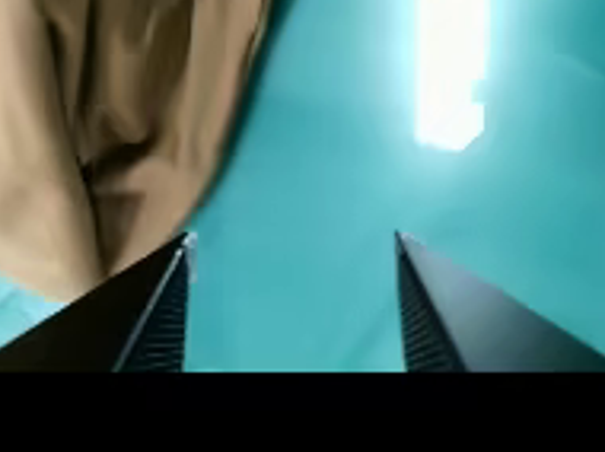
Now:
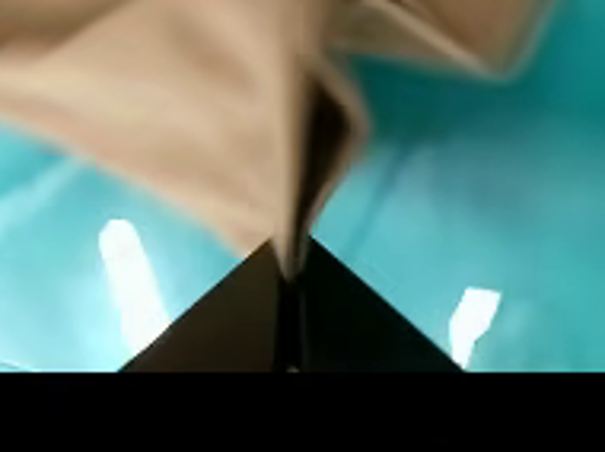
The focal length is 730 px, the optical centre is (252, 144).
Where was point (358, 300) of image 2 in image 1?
on the gripper
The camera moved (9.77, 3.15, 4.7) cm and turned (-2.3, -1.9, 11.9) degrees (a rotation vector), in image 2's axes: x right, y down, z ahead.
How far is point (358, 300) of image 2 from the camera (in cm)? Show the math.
Match in image 1: it moves with the camera, so can't triangulate
Depth: about 12.9 cm
